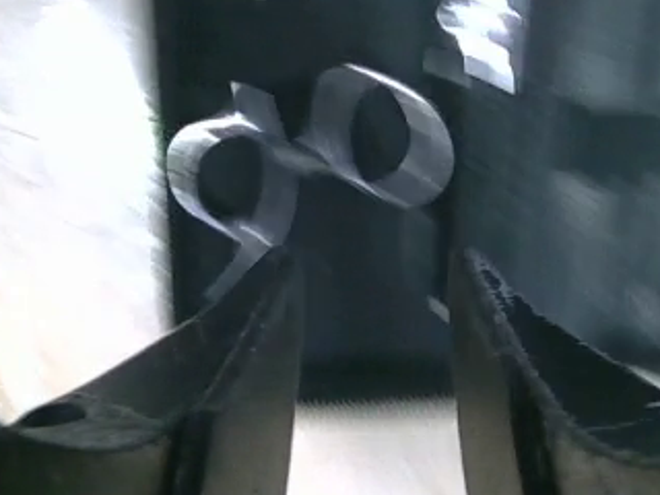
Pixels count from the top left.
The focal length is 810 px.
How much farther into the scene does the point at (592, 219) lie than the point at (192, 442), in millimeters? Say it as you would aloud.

One hundred twenty-one millimetres

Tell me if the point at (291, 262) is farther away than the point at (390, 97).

No

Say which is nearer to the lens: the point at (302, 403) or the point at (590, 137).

The point at (590, 137)

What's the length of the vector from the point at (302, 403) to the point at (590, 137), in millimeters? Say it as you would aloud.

Ninety-seven millimetres

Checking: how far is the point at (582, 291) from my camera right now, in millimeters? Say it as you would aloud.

One hundred ninety-eight millimetres

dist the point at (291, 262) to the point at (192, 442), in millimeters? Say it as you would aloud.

Sixty-nine millimetres

